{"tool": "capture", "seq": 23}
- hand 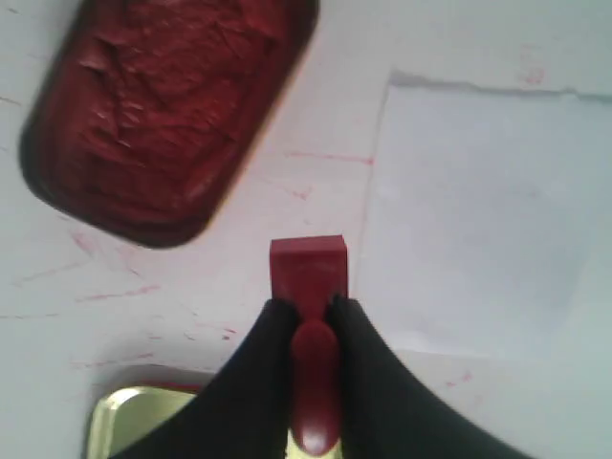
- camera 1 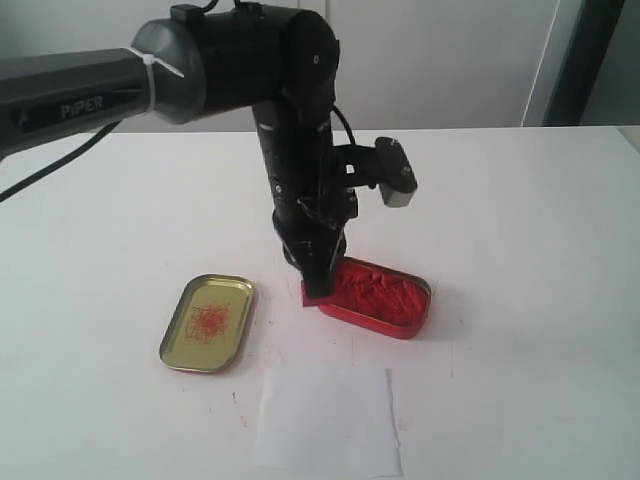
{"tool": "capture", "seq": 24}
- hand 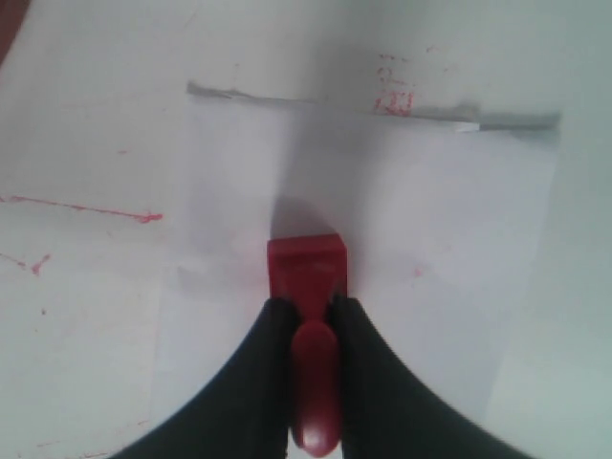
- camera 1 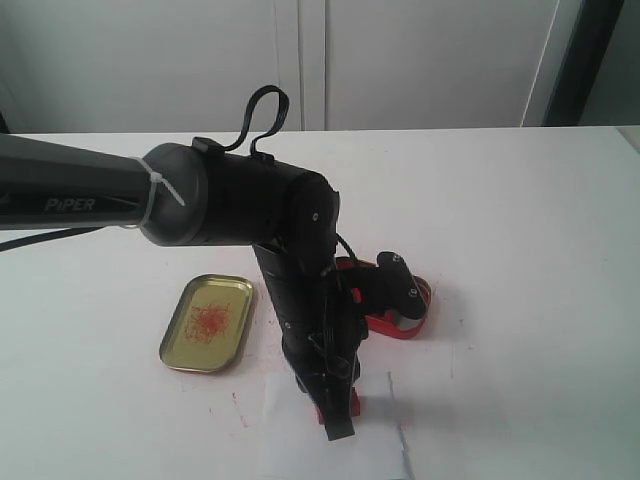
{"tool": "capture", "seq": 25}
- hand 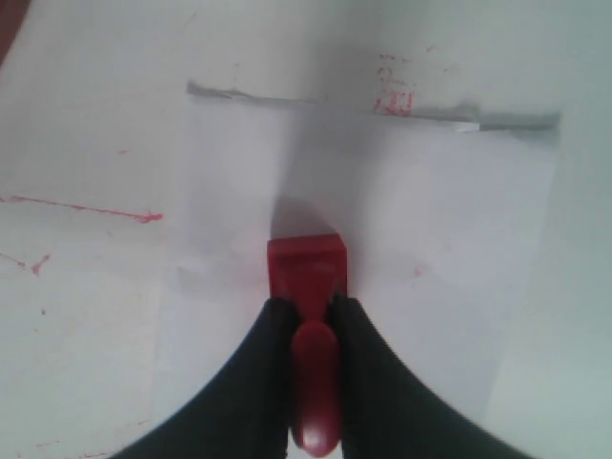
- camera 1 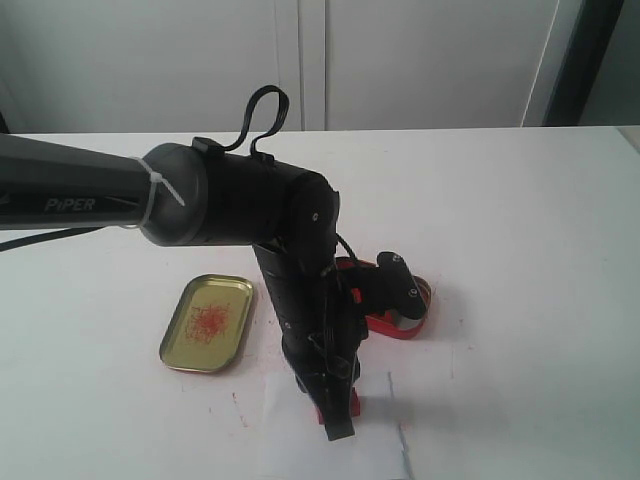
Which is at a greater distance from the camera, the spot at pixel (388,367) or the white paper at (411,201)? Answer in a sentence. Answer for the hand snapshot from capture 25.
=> It's the white paper at (411,201).
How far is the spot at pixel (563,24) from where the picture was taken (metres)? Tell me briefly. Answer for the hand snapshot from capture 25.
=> Around 0.129m.
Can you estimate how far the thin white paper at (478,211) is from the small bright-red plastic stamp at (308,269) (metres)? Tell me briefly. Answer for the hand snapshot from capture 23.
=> About 0.132m, straight-line.
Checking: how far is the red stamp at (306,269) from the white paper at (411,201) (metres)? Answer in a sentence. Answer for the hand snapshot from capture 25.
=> That's roughly 0.038m.
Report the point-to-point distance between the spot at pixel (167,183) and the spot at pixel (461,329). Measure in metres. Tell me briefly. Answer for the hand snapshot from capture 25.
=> Approximately 0.097m.
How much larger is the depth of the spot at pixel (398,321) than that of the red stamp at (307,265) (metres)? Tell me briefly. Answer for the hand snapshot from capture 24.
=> Just about 0.022m.
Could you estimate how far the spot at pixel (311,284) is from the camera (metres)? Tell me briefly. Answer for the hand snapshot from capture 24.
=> 0.117m, roughly.
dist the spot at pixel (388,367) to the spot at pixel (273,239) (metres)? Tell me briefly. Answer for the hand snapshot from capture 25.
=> Estimated: 0.056m.
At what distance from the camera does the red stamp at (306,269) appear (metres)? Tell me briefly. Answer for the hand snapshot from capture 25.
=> Roughly 0.121m from the viewpoint.
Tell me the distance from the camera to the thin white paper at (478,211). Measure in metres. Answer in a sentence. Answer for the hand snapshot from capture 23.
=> The depth is 0.224m.
